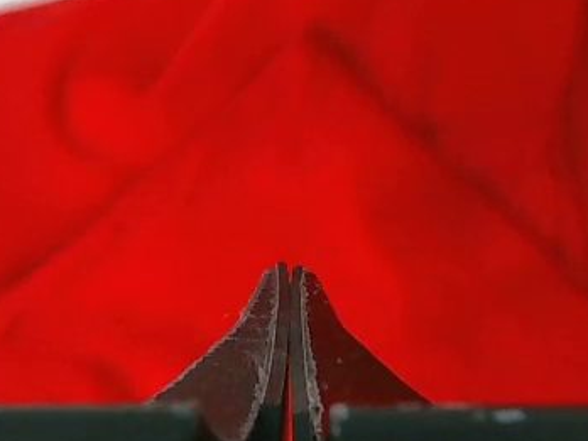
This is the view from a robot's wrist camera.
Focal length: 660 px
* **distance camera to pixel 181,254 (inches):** 8
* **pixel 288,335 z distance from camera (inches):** 4
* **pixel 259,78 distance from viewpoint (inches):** 7
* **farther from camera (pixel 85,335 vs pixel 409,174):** pixel 85,335
